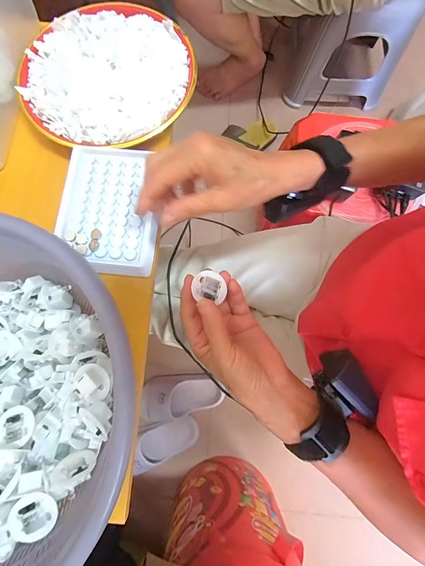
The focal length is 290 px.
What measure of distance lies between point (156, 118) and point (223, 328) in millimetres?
263

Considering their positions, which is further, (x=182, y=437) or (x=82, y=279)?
(x=182, y=437)

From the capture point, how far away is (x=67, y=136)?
32.3cm

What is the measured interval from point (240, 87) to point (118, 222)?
33.43 inches

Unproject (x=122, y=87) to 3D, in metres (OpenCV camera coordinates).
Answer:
(-0.111, -0.244, 0.330)

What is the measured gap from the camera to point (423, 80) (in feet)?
5.110

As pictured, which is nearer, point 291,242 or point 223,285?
point 223,285

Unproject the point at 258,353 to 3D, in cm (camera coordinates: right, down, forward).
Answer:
(4.2, 6.4, 27.4)

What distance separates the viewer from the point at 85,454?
253 mm

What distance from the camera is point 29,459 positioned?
0.245m

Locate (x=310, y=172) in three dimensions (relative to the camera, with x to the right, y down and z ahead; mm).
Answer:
(86, -98, 245)

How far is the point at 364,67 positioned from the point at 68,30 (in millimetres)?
1154

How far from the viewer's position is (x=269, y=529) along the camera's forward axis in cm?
53.7

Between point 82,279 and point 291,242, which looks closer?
point 82,279

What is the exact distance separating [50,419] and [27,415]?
1.9cm

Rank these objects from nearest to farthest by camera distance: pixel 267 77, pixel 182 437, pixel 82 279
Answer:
pixel 82 279
pixel 182 437
pixel 267 77

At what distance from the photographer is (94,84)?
324mm

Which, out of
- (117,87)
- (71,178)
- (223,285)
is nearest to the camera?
(223,285)

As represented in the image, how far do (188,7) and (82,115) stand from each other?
0.453 meters

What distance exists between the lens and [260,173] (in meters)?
0.229

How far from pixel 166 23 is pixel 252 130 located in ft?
1.931

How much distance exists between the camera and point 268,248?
0.454 m

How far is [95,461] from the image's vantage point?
0.246 metres
